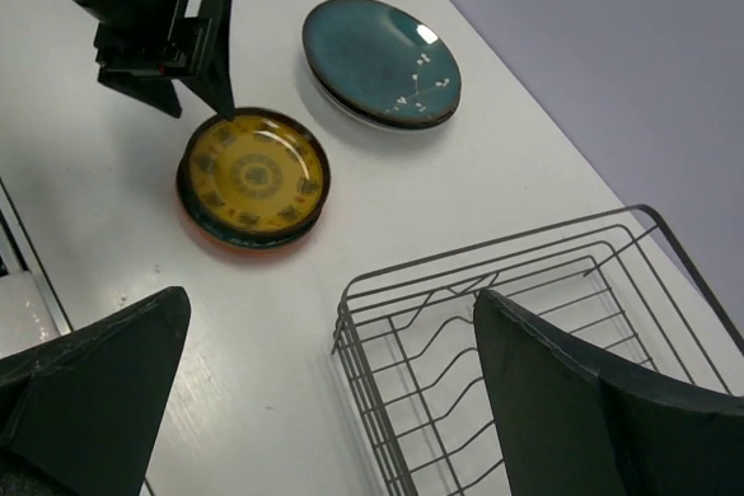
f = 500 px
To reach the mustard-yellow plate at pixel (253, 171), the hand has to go left.
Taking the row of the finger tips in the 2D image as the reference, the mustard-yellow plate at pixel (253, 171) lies above it.
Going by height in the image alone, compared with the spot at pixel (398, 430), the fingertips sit higher.
